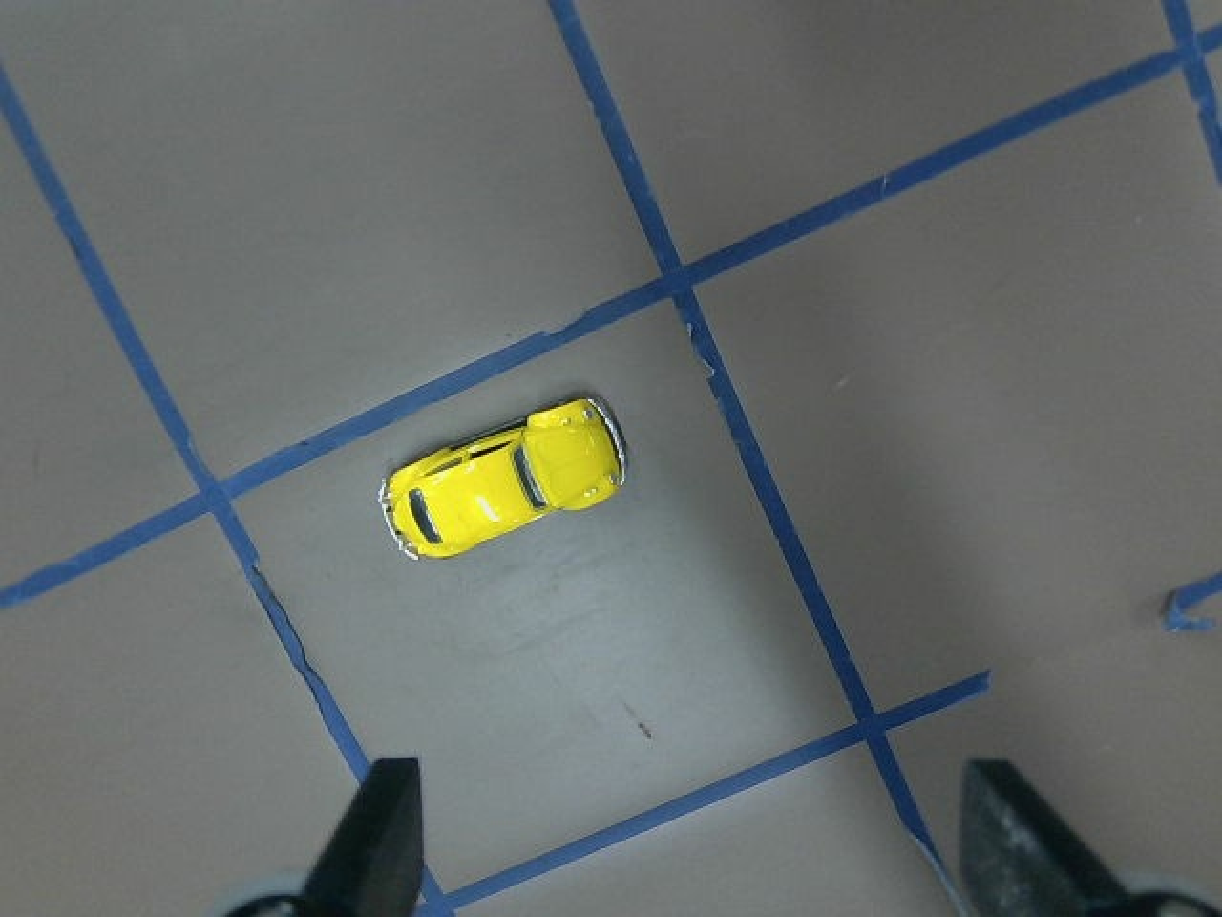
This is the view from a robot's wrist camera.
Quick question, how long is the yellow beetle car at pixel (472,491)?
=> ~11.5 centimeters
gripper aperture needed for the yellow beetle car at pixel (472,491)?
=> ~4.4 centimeters
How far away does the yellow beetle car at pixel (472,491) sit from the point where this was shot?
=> ~38.2 centimeters
